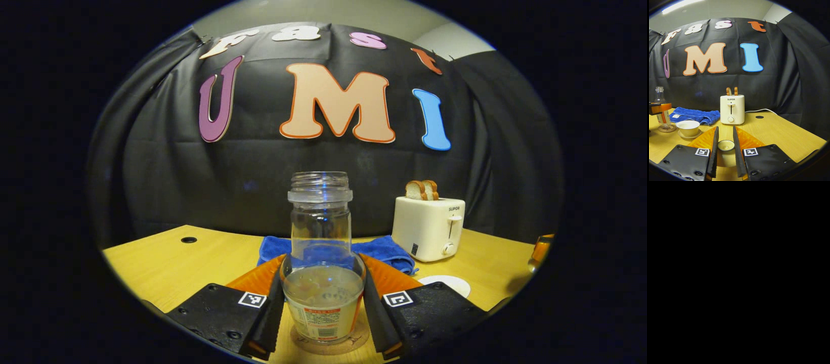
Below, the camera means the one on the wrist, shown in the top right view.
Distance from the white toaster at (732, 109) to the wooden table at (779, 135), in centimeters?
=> 26.1 centimeters
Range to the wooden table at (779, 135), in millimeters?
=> 237 millimeters
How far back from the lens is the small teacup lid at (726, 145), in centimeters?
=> 9.2 centimeters
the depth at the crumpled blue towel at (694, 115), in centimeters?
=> 38.6 centimeters
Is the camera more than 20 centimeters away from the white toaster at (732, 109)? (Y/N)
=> Y
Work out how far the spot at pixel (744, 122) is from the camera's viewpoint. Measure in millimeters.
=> 420 millimeters
